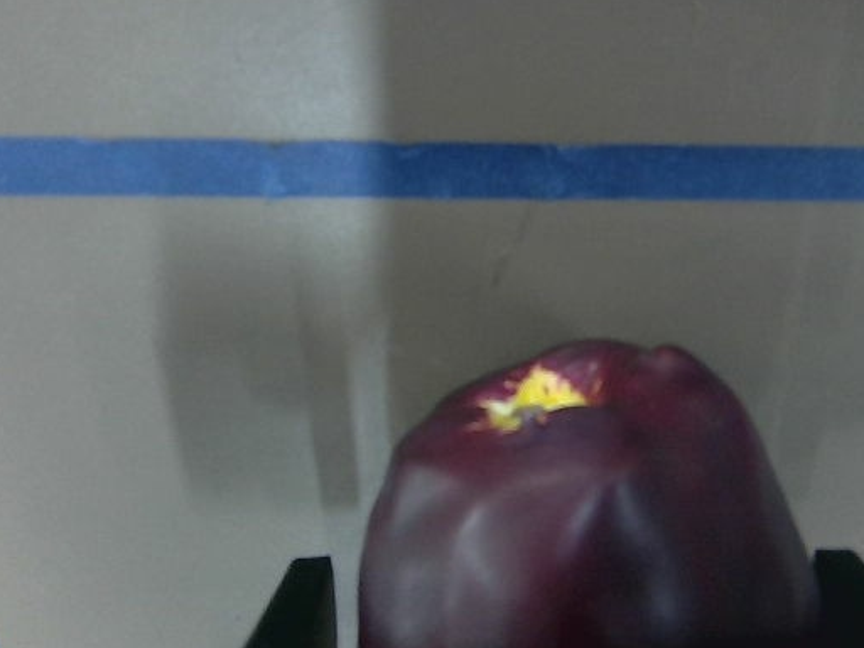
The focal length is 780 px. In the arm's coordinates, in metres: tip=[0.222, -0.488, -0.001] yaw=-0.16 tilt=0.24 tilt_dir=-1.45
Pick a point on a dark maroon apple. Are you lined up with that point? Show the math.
Dark maroon apple: pixel (583, 530)
Spot straight below the gripper: (564, 551)
Gap right in the picture ≈ -0.004 m
Gap up in the picture ≈ 0.041 m
Picture right, in the arm's axes = (cos(yaw), sin(yaw)) = (cos(-0.16), sin(-0.16)) = (0.987, -0.159)
Picture up, in the arm's axes = (-sin(yaw), cos(yaw)) = (0.159, 0.987)
Move = gap right × picture right + gap up × picture up = -0.004 × (0.987, -0.159) + 0.041 × (0.159, 0.987) = (0.003, 0.041) m
Target = tip + move = (0.222, -0.488) + (0.003, 0.041) = (0.225, -0.447) m
Distance to move = √(0.003² + 0.041²) = 0.041 m
Lined up (within 0.02 m)? 0.041 ≥ 0.02, so no
